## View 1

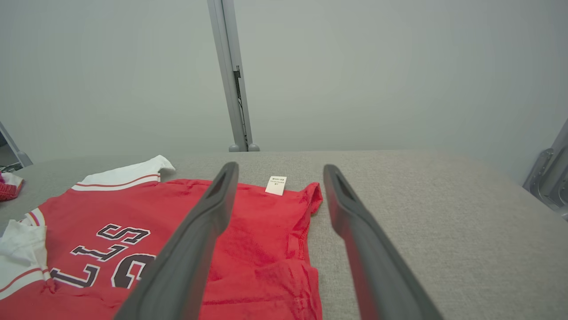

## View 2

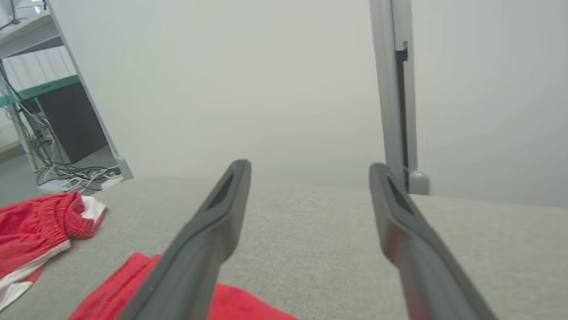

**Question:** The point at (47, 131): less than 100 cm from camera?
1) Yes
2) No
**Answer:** 2

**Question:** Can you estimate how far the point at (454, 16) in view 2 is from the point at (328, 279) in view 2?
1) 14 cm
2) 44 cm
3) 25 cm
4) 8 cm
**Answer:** 2

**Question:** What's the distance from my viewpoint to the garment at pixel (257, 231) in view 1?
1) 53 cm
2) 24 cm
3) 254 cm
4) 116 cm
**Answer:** 2

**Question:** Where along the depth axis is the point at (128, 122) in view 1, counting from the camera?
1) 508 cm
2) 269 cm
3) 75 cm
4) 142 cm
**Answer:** 3

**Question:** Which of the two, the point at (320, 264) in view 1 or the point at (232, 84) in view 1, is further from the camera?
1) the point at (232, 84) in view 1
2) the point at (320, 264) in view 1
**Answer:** 1

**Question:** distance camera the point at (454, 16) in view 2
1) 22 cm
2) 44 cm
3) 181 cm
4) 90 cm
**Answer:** 2

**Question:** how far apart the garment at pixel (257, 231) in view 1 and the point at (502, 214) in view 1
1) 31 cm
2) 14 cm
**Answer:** 1

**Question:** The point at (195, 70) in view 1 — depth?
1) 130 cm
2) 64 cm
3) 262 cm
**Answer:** 2

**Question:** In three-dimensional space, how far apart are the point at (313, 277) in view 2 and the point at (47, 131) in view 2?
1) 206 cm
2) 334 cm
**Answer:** 1

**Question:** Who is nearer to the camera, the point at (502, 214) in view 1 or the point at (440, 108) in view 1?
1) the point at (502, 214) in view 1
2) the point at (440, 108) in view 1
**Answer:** 1

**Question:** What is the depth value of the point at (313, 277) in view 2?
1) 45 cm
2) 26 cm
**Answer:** 2

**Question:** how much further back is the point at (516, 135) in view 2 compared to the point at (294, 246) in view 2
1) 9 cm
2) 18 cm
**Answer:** 2

